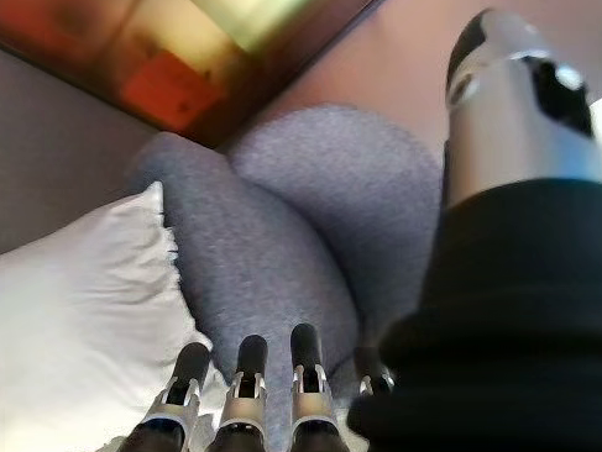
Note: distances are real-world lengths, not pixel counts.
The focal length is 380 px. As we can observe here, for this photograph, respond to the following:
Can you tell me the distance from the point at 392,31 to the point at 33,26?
1.104 m

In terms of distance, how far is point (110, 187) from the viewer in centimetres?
108.1

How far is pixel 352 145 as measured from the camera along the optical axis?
39.57 inches

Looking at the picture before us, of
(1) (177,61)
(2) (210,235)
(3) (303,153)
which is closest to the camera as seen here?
(2) (210,235)

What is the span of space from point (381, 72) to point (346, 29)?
229 millimetres

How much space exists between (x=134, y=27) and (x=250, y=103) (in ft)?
1.687

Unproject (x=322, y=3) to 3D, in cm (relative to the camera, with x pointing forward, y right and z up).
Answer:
(136.6, 6.8, 75.4)

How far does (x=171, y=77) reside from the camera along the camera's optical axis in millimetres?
1342

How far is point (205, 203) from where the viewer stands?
2.318 feet

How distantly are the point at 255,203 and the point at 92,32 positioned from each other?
0.761 metres

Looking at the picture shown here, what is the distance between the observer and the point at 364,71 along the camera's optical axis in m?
1.425

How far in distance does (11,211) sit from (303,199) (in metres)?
0.687

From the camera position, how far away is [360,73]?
4.700ft

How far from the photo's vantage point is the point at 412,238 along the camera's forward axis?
1.076 metres

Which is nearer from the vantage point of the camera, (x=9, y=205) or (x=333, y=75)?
(x=9, y=205)

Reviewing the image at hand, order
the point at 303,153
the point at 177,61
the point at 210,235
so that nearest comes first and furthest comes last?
the point at 210,235
the point at 303,153
the point at 177,61

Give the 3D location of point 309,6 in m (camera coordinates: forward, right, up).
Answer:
(1.357, 0.026, 0.738)

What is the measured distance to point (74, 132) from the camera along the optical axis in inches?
42.64

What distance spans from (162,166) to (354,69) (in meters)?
0.974

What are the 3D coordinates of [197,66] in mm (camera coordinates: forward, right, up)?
(1352, -363, 552)

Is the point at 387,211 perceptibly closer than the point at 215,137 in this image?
Yes

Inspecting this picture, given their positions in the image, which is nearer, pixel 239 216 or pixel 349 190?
pixel 239 216

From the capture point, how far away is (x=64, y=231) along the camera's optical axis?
1.954 ft
